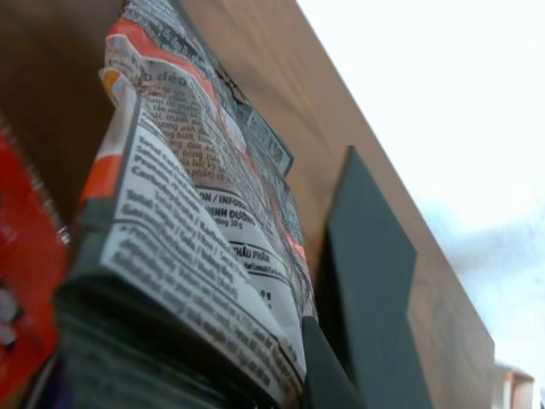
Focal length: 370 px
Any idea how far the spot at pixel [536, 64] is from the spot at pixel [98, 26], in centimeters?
31.8 cm
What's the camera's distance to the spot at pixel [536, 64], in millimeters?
289 mm
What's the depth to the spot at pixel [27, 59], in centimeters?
13.0 cm
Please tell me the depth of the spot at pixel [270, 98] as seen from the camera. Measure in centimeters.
23.7 cm
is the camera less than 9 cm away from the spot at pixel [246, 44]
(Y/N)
N
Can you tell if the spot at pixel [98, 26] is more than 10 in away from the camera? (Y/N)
N
